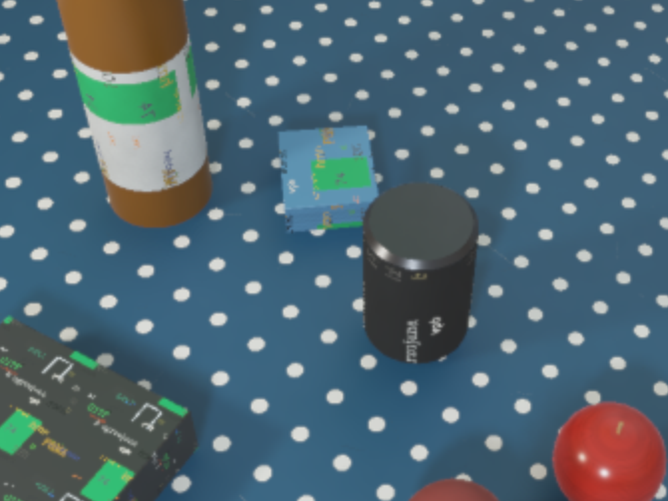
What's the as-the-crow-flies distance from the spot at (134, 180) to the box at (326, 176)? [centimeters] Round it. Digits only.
14
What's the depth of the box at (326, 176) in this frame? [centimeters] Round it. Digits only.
82
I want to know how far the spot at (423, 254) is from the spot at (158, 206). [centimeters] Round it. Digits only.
24
